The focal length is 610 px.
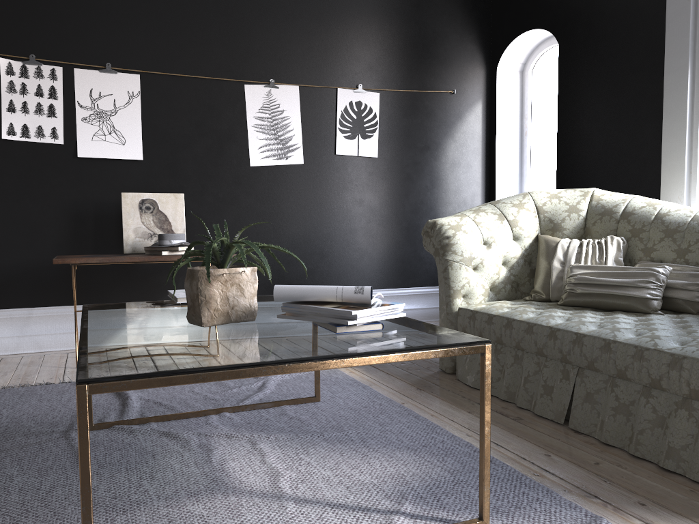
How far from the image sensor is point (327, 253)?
5305 mm

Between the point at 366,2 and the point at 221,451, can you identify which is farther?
the point at 366,2

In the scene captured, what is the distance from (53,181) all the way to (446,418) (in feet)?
11.0

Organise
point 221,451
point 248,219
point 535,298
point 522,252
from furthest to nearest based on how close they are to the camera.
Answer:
point 248,219 > point 522,252 > point 535,298 > point 221,451

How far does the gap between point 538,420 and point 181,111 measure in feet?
11.6

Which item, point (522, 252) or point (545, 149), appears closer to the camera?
point (522, 252)

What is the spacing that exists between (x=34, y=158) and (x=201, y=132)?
1.22 metres

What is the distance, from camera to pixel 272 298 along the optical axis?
281cm

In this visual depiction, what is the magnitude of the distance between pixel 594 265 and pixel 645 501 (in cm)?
159

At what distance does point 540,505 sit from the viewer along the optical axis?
1924 millimetres

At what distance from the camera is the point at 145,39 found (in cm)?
461

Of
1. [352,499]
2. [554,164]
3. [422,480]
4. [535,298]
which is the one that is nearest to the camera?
[352,499]

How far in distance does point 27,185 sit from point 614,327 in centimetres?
397

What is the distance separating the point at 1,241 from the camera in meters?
4.32

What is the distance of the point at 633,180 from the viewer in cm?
437

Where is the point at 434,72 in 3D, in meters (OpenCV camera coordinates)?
(0.79, -1.87, 5.60)

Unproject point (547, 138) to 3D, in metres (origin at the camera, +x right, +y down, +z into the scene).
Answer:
(1.85, -1.27, 5.65)

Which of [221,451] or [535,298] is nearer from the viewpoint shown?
[221,451]

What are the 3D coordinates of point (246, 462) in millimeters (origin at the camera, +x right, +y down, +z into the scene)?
(-393, 715, 2298)

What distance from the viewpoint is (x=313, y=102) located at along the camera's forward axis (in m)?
5.16

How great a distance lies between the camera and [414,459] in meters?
2.31

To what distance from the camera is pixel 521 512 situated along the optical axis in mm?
1876

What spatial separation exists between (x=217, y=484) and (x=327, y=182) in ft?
11.5
